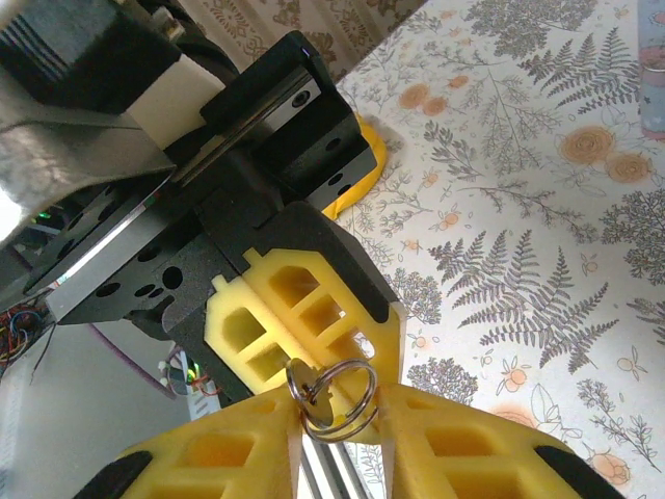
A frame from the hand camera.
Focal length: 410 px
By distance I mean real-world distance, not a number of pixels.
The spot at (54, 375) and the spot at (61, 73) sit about 76.7cm from each other.
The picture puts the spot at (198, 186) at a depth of 10.4cm.
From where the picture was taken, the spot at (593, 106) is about 36.4cm away.
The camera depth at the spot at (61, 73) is 5.1cm.
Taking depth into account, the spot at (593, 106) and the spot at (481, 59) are 15.2cm apart.
